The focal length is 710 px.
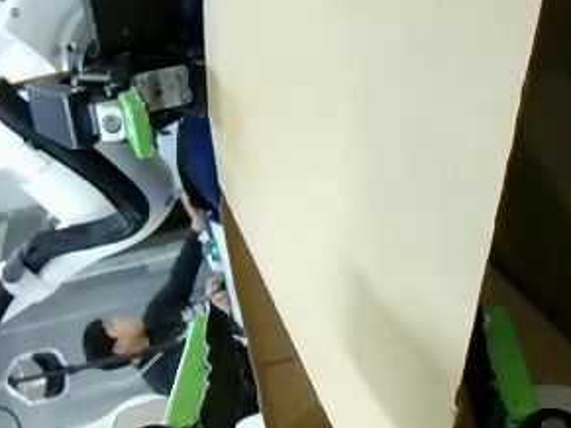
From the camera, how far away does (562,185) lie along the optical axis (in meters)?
0.21

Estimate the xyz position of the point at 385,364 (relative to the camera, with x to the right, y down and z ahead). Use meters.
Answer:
(0.022, 0.033, 0.154)

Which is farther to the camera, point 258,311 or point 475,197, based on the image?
point 258,311

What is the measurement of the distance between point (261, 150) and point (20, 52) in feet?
0.76

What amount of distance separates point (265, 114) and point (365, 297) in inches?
3.62

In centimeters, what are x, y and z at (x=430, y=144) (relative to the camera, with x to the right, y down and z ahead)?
(2.6, -1.2, 12.4)

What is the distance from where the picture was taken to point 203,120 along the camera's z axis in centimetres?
53.7

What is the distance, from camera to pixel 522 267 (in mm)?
258

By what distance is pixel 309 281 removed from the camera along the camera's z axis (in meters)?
0.21

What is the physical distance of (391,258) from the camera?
14.8cm

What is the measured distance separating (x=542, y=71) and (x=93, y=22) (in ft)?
0.87

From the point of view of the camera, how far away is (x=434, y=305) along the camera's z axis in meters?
0.13

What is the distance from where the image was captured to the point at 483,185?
10.9 centimetres

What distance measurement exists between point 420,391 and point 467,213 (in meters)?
0.04

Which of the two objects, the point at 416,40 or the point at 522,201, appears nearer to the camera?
the point at 416,40

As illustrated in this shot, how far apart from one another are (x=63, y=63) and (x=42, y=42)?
2.0cm

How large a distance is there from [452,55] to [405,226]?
0.128ft

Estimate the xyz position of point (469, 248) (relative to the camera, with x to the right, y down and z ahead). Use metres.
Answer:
(0.030, 0.006, 0.114)

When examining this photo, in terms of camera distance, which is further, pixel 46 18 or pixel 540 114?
pixel 46 18

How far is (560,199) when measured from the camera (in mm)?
219

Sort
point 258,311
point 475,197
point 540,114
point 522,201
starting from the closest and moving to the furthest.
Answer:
point 475,197 → point 540,114 → point 522,201 → point 258,311

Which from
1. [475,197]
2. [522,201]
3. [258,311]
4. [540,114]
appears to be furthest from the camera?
[258,311]

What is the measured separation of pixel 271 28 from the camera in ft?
0.70
